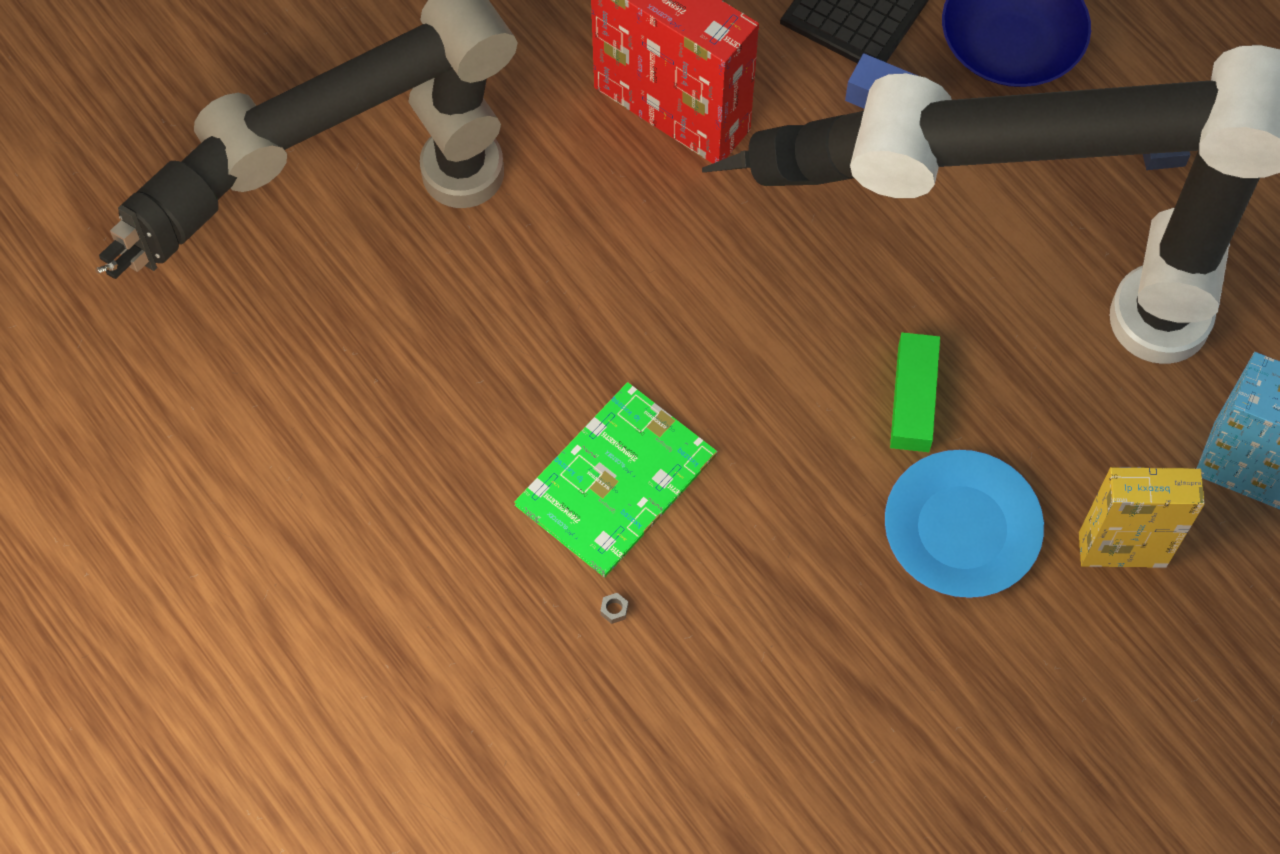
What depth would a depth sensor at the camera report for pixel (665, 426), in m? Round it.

2.3

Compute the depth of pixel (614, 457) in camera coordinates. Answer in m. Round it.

2.3

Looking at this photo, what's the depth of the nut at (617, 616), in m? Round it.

2.3

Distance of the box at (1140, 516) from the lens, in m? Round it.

2.2

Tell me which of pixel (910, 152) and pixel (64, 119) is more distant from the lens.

pixel (64, 119)

